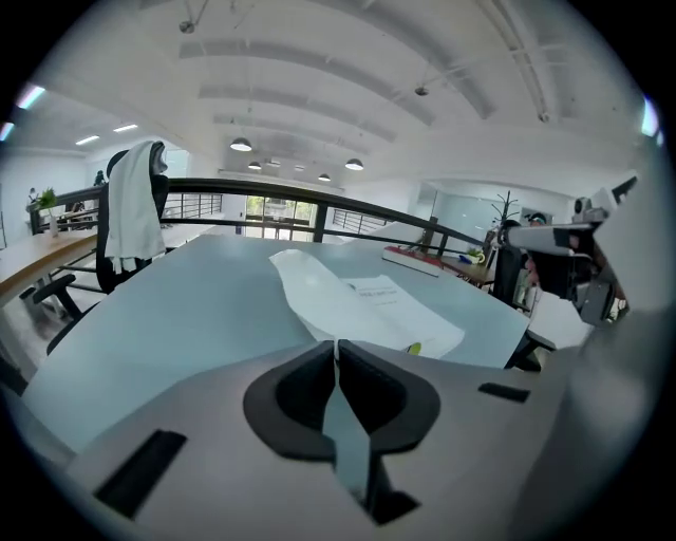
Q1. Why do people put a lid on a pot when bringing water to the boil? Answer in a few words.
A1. To keep the heat in

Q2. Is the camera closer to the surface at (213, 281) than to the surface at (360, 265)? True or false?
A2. True.

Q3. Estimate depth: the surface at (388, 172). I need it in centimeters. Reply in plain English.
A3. Measured from the camera, the surface at (388, 172) is 456.8 cm away.

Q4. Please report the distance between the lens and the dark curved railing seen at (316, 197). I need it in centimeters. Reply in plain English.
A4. The dark curved railing seen at (316, 197) is at a depth of 88.2 cm.

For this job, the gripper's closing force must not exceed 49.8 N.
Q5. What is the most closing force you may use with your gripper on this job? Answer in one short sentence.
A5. The closing force may be at most 49.8 N.

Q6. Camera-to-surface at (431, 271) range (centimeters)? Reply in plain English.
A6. The camera's distance to the surface at (431, 271) comes out to 64.5 cm.

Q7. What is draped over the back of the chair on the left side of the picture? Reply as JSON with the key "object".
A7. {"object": "cloth"}

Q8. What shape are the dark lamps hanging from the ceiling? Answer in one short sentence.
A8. The hanging lamps are dome-shaped.

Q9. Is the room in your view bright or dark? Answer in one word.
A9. Bright

